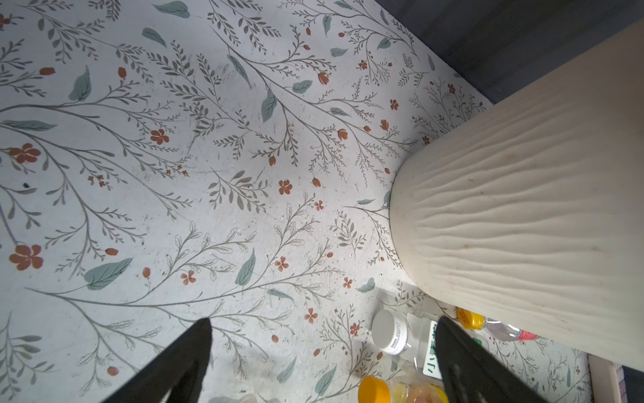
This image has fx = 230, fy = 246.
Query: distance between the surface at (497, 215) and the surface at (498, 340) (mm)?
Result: 301 mm.
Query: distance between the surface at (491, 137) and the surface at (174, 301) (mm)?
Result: 309 mm.
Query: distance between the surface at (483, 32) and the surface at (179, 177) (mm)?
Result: 501 mm.
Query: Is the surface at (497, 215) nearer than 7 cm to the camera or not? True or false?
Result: False.
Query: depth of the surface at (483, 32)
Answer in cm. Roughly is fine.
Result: 38 cm.
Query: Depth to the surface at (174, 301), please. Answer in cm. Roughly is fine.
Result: 20 cm.
